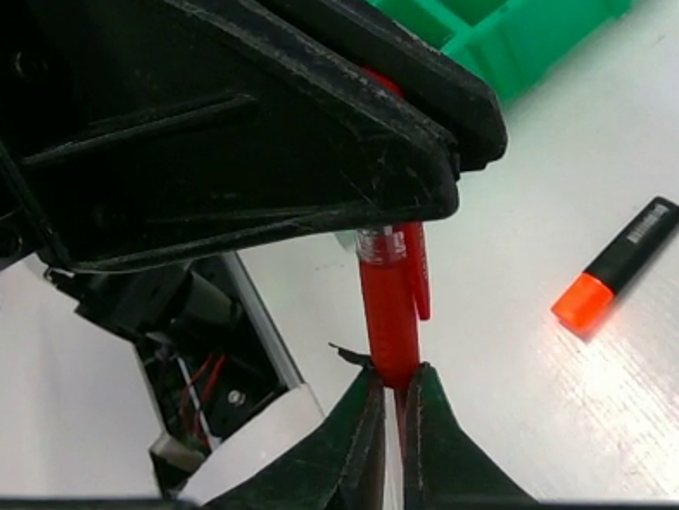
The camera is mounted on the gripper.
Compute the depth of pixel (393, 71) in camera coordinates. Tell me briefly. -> About 10.9 cm from the camera.
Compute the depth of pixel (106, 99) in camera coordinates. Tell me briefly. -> About 13.0 cm from the camera.
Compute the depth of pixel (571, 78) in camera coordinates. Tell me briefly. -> About 53.0 cm from the camera.
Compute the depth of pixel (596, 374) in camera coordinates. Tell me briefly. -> About 39.7 cm from the camera.
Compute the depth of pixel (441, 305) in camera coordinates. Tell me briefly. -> About 48.5 cm from the camera.
